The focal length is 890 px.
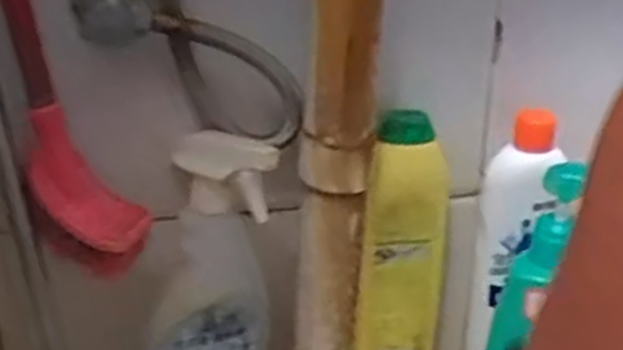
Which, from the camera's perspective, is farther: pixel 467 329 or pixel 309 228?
pixel 467 329

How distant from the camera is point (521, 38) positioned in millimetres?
664

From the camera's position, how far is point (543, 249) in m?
0.597

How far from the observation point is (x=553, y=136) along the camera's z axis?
65.8 cm

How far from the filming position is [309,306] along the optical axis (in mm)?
678

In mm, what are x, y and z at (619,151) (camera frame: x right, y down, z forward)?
(81, -6, 237)

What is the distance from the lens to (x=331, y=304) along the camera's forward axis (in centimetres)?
66.3

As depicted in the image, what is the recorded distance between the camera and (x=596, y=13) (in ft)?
2.118

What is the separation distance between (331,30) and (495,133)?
184 mm

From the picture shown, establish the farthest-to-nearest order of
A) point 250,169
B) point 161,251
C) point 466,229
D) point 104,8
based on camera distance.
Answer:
point 466,229, point 161,251, point 250,169, point 104,8

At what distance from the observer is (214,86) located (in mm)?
619

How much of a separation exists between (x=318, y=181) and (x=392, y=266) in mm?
120

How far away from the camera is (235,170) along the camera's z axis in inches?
23.96

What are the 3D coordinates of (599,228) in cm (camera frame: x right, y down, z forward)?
(7.8, 1.4, 24.2)

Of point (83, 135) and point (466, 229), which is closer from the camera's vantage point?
point (83, 135)

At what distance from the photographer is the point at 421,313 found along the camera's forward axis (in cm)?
72.0

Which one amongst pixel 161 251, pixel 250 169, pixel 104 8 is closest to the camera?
pixel 104 8

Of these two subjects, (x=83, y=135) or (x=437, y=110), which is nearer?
(x=83, y=135)

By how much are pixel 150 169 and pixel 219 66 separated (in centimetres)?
10.4

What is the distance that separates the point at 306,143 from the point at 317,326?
15.1cm

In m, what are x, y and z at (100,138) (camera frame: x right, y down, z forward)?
(-0.149, -0.026, 0.628)

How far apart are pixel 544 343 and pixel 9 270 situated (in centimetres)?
48.0

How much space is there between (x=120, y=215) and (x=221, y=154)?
3.16 inches
